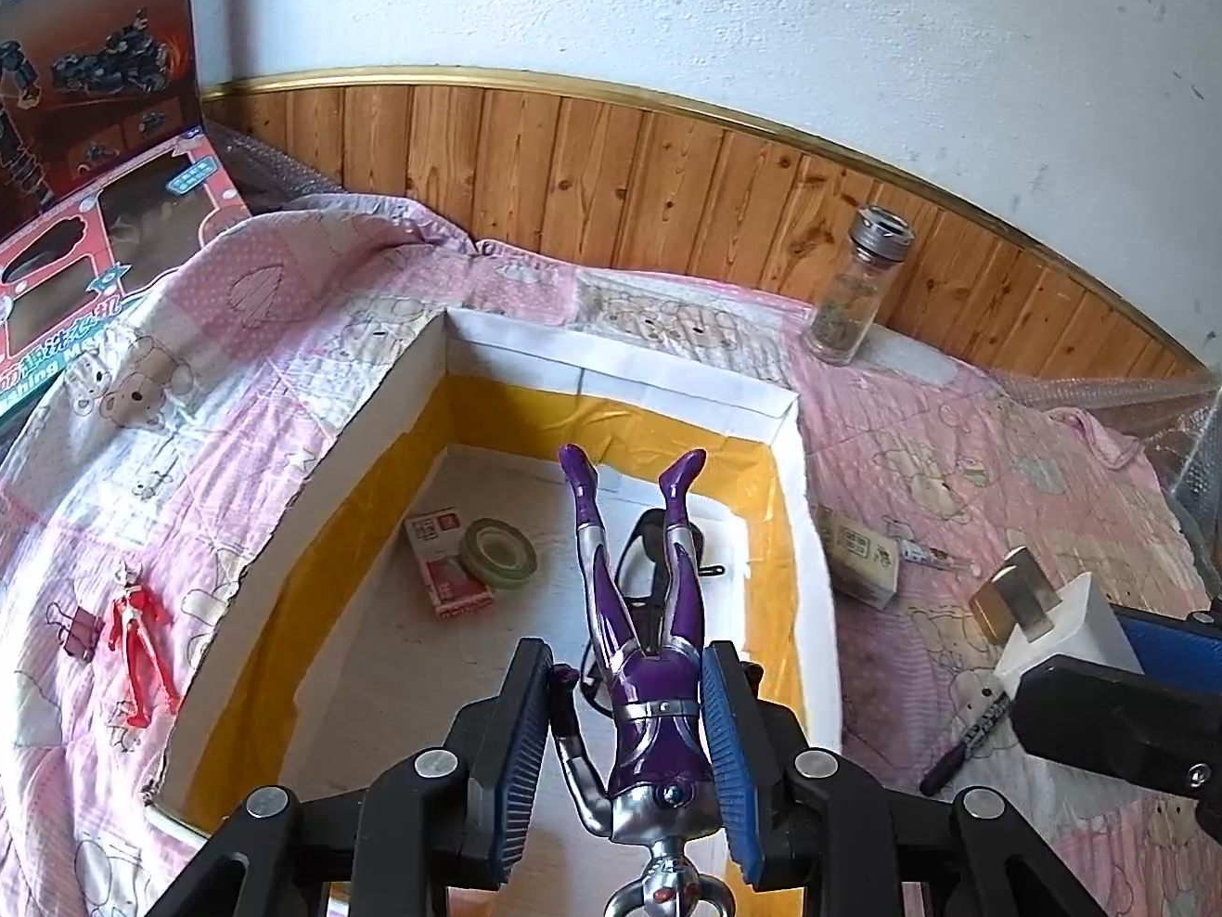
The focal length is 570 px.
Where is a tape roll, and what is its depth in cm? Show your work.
Position in the image: (498, 555)
Opposite edges: (462, 536), (534, 573)
Apparent size = √((534 − 462)² + (573 − 536)²) = 81 px
Real size ≈ 4.9 cm
Depth = focal length × real size ÷ apparent size = 570 × 4.9 ÷ 81 = 34.5 cm
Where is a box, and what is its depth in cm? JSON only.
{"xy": [328, 656], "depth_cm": 26.5}
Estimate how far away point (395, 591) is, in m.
0.32
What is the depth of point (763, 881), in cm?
6.5
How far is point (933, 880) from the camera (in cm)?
6.1
